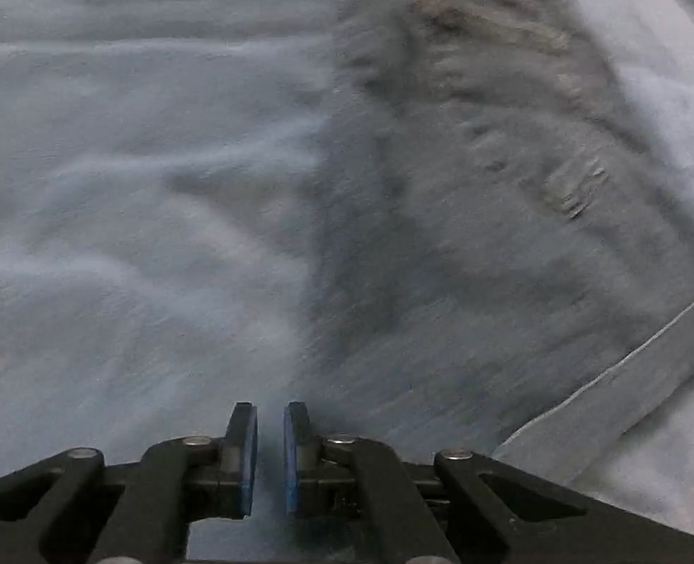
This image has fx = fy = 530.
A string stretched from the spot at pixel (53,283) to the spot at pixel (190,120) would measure 3.3 in.
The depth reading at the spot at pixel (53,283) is 6.1 in.
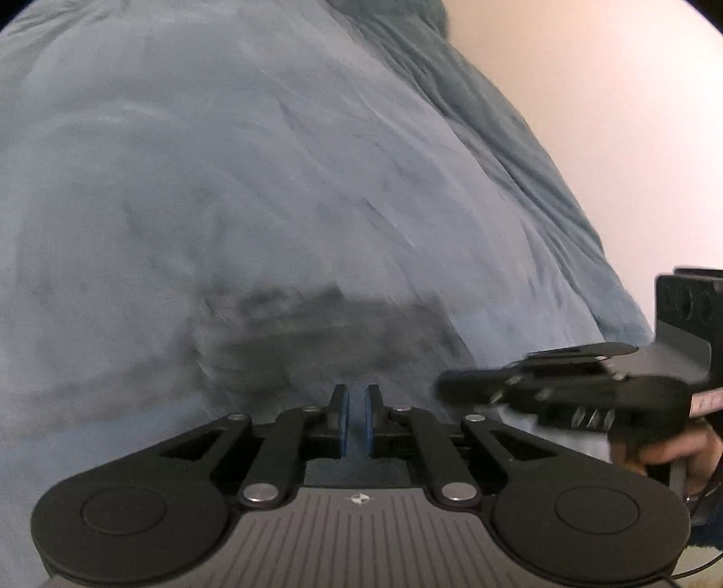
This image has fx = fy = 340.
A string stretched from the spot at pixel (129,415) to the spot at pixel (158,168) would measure 7.3 in.
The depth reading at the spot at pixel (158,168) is 8.4 in.
